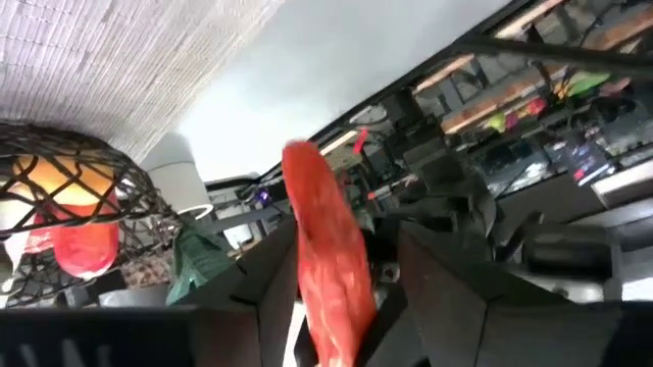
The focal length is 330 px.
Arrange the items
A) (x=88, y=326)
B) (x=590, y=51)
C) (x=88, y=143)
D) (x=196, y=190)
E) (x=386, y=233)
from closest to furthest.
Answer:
(x=88, y=326)
(x=386, y=233)
(x=88, y=143)
(x=590, y=51)
(x=196, y=190)

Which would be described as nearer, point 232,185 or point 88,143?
point 88,143

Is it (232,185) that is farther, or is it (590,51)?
(232,185)

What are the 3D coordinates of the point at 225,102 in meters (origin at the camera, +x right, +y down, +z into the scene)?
(-0.113, -0.091, 0.384)

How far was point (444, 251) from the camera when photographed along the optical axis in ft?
0.26

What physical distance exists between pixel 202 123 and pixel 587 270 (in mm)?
390

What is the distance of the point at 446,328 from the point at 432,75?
0.54 m

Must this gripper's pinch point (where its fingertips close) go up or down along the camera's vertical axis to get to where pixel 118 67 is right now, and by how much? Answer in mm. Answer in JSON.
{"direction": "up", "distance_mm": 107}

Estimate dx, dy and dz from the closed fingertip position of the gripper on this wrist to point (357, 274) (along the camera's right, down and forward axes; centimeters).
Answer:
(0.2, 1.7, 1.8)

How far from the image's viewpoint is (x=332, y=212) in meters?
0.14

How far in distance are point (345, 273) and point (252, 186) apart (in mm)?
641

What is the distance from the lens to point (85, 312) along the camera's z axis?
0.115 ft

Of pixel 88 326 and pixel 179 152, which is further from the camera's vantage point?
pixel 179 152

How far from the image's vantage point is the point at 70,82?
0.25 metres

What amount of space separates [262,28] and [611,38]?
1412 mm

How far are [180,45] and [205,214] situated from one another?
0.32 meters

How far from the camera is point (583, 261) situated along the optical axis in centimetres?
13.9

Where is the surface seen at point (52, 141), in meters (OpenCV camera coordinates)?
(-0.218, -0.032, 0.264)

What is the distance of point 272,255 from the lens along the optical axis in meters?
0.08

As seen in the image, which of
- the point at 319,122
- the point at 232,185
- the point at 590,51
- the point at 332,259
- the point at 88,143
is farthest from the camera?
the point at 232,185

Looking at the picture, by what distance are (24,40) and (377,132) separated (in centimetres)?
50.2

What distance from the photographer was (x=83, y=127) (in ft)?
1.02

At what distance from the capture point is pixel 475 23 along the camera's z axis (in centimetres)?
47.2

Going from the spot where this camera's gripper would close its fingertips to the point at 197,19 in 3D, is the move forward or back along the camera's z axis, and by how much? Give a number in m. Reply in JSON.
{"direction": "forward", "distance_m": 0.139}

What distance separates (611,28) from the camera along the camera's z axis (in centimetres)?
112.5

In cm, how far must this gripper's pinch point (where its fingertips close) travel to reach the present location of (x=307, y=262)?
2.7

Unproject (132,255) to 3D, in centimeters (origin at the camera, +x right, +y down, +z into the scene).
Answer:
(-24.6, 9.5, 42.3)
